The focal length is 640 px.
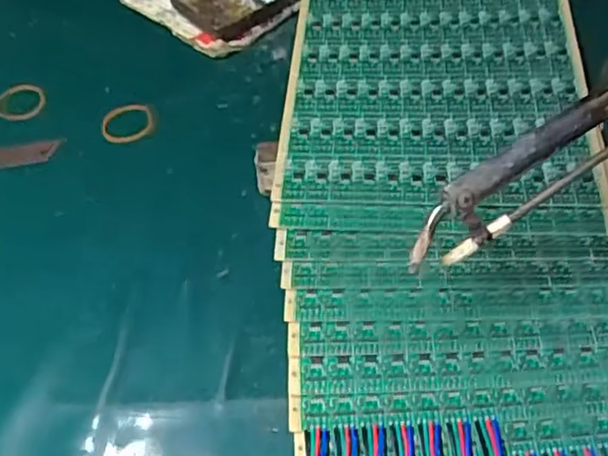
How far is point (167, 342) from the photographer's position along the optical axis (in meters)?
0.33

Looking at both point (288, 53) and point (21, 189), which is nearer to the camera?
point (21, 189)

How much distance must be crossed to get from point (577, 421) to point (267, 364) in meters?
0.15

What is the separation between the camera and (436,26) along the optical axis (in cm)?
40.3

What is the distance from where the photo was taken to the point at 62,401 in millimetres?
314

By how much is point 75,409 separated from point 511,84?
0.947ft

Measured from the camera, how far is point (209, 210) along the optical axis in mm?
392

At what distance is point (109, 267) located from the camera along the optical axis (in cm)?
37.1

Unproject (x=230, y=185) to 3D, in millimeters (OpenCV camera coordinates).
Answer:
(-44, -24, 403)

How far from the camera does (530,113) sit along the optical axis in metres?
0.35

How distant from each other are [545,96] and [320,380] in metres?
0.20

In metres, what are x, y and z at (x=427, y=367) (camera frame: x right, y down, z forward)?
(0.055, 0.062, 0.273)

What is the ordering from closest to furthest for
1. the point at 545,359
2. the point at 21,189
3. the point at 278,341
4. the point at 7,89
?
the point at 545,359 → the point at 278,341 → the point at 21,189 → the point at 7,89

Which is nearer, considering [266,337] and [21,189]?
[266,337]

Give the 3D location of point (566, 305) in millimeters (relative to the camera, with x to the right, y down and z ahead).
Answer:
(120, 36, 280)

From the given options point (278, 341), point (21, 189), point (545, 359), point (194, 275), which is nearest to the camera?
point (545, 359)

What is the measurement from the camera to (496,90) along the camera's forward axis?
14.19 inches

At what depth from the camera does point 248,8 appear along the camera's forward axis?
50.3 centimetres

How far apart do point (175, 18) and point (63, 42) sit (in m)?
0.09

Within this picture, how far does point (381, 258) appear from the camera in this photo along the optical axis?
0.989 ft

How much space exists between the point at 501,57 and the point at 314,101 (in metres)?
0.11

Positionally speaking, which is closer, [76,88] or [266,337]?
[266,337]

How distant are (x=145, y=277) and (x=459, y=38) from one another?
23.3 cm
